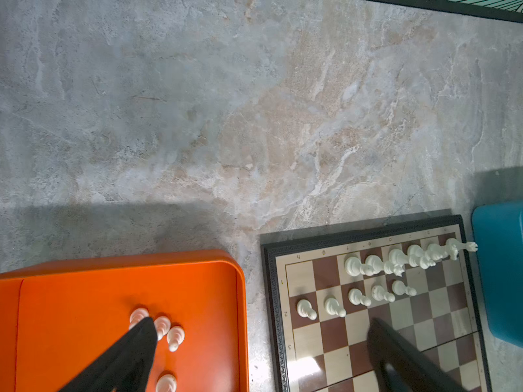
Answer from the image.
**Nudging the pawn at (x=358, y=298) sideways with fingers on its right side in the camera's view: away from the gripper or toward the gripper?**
Toward the gripper

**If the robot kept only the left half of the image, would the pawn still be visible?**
No

